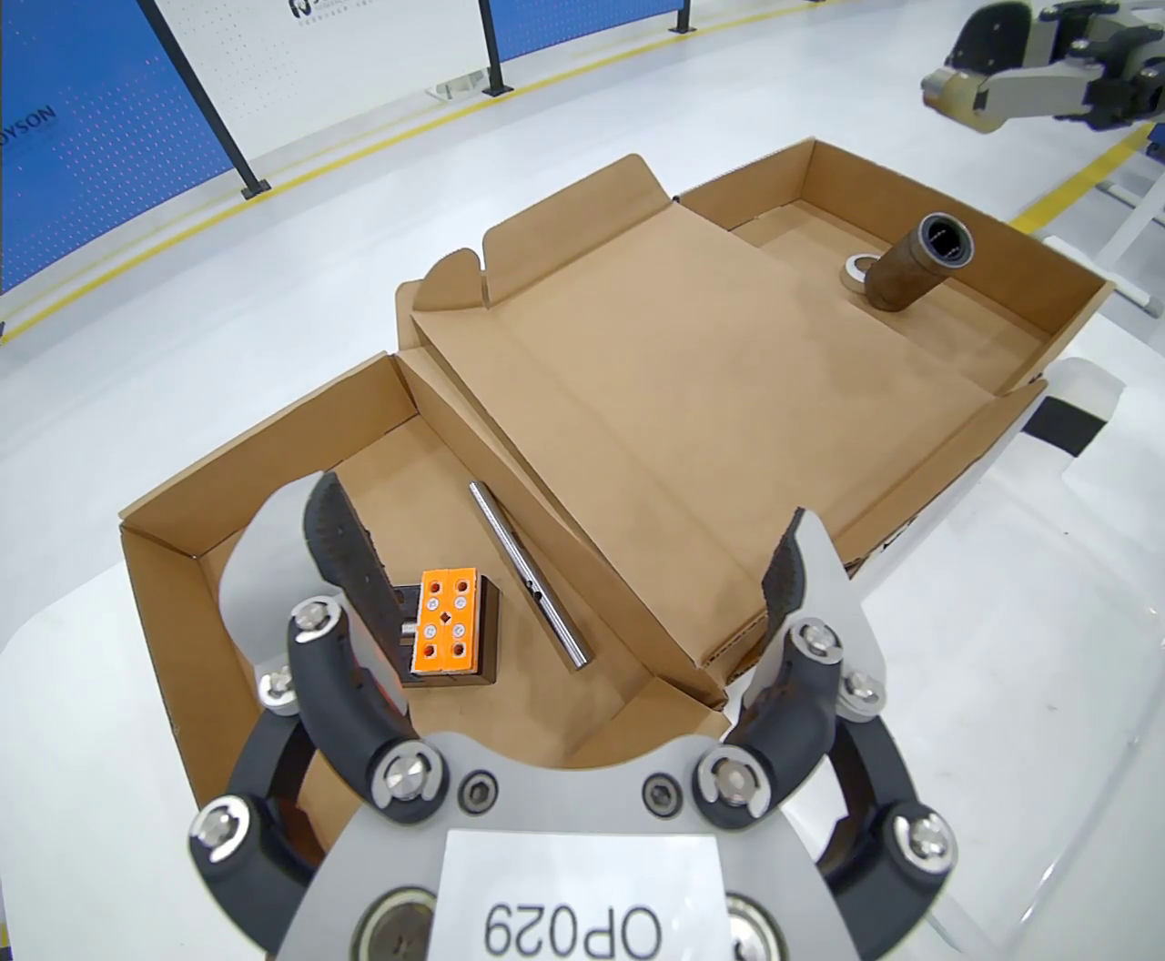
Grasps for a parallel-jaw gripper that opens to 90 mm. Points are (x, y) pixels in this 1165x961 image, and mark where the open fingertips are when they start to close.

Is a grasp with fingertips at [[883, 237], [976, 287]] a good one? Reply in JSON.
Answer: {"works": true}

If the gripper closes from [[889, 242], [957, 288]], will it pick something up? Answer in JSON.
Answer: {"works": true}

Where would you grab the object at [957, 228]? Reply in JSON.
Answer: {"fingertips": [[877, 250], [977, 268]]}

